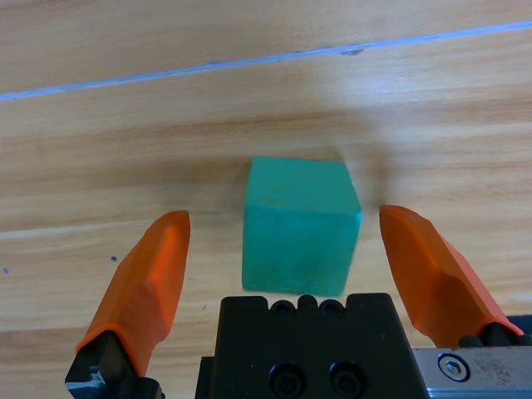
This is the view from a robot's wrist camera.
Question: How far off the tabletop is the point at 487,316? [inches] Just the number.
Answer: 2.9

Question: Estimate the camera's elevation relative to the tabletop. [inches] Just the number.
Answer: 5.1

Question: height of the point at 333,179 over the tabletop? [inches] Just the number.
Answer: 0.7

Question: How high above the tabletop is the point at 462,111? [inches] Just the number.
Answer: 0.0

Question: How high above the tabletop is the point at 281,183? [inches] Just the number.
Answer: 0.9

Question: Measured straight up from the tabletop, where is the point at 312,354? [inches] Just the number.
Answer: 3.5

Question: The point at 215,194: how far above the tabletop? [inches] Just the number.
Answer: 0.0

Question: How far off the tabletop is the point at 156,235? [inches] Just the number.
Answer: 1.6

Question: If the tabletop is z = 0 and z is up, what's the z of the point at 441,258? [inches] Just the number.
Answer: 2.1

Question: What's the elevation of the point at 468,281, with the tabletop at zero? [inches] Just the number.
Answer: 2.5

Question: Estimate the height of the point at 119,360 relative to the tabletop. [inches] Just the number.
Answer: 3.3

